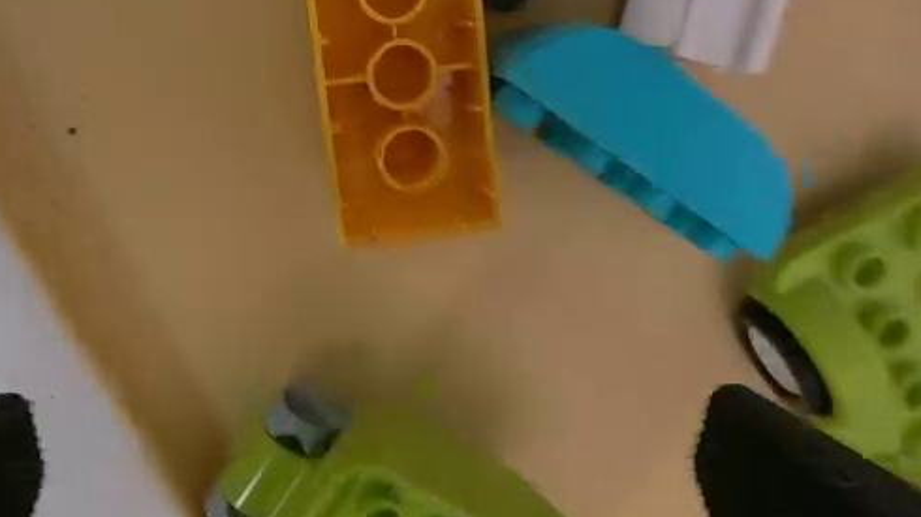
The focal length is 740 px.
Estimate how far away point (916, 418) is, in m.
0.16
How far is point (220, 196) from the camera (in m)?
0.17
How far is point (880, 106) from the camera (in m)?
0.17
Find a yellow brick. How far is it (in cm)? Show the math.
Location: (446, 76)
Opposite edges: (316, 76), (486, 60)
Span in the image = sqrt((486 - 316)^2 + (76 - 60)^2) = 171 px
Actual span ≈ 3.4 cm
Distance = focal length * actual span / span in the image = 740 * 3.4 / 171 = 14.7 cm
